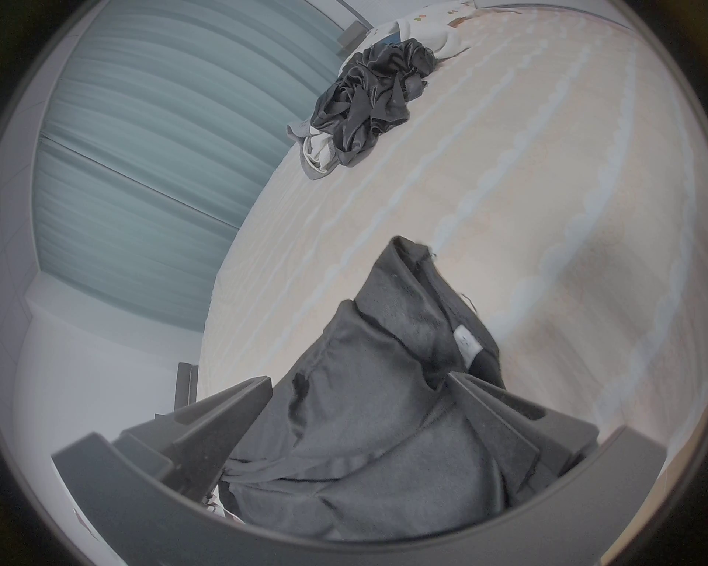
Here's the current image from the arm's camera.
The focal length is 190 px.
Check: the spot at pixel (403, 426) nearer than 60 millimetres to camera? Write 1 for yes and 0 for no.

0

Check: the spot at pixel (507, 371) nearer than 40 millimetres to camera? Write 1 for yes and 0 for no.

0

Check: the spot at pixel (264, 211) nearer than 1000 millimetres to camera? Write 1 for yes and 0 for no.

1

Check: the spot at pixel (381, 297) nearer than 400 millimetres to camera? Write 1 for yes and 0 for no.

1

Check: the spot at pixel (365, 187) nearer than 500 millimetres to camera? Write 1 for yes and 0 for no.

1

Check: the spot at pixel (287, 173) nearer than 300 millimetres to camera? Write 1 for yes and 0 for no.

0

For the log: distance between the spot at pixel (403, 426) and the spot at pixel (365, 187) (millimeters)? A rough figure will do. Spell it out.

two hundred fifty-four millimetres

